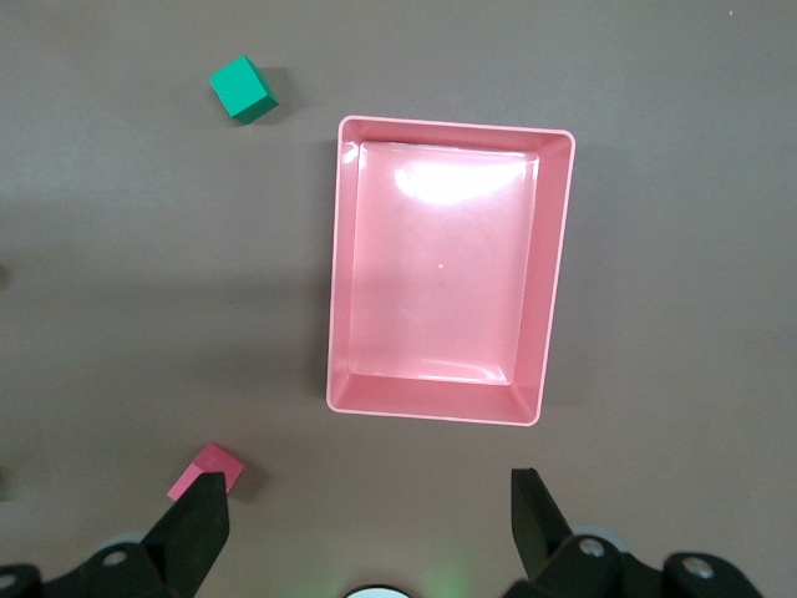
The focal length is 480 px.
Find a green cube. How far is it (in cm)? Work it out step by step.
Position in the image: (244, 92)
Endpoints: (223, 103), (263, 78)
Size in pixels = √((263 − 223)² + (103 − 78)²) = 47 px
Physical size ≈ 5.3 cm
Depth = focal length × physical size / size in pixels = 480 × 5.3 / 47 = 54.1 cm
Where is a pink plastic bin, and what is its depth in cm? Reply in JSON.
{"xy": [450, 217], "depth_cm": 59.9}
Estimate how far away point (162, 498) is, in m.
0.69
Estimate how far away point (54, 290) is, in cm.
63.5
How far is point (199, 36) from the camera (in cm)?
56.9
